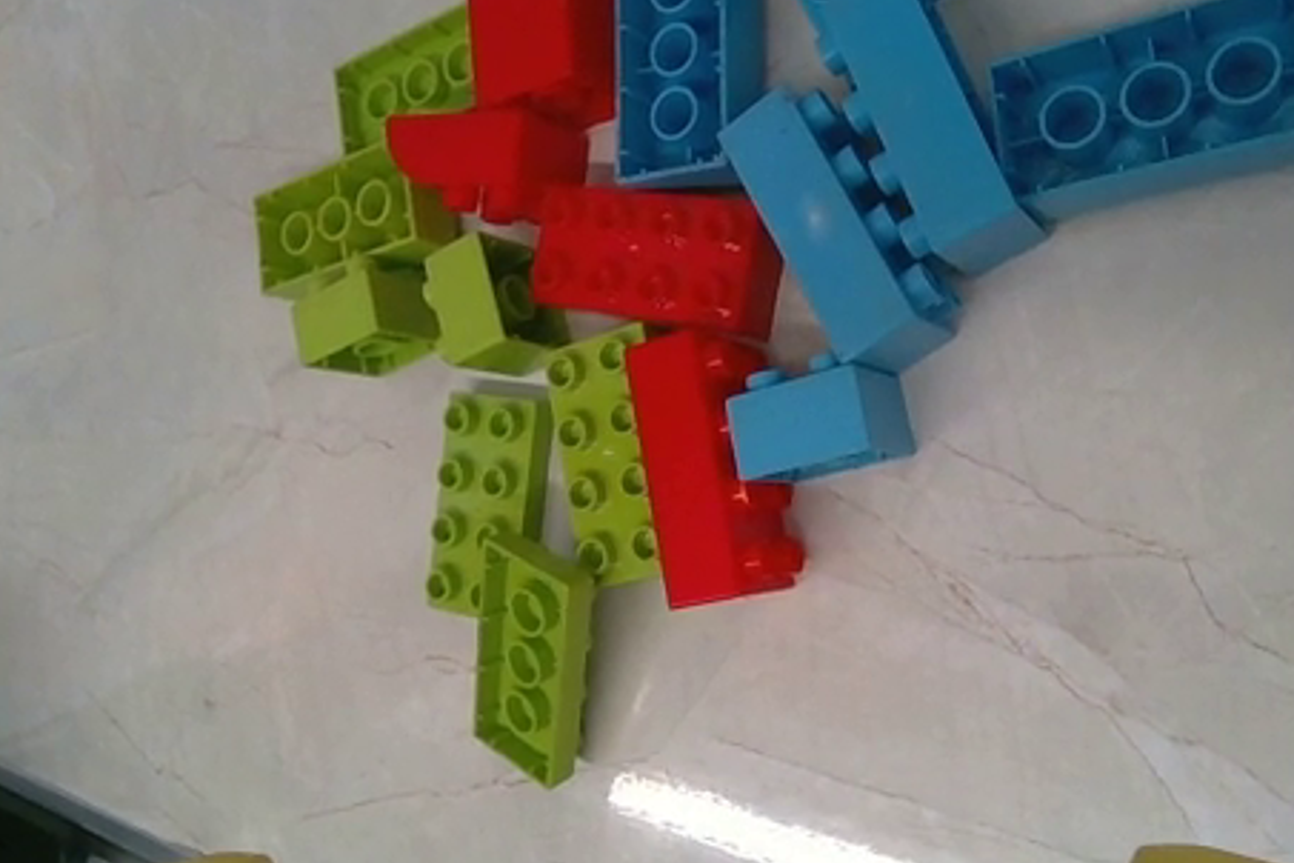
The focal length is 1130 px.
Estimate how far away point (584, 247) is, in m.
0.290
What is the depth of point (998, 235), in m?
0.236
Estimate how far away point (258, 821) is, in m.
0.375
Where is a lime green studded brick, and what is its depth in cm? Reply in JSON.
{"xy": [538, 595], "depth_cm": 28.5}
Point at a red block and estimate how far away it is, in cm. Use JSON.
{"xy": [729, 550], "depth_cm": 25.6}
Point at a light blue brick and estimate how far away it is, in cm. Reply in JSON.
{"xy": [1224, 87], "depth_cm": 21.8}
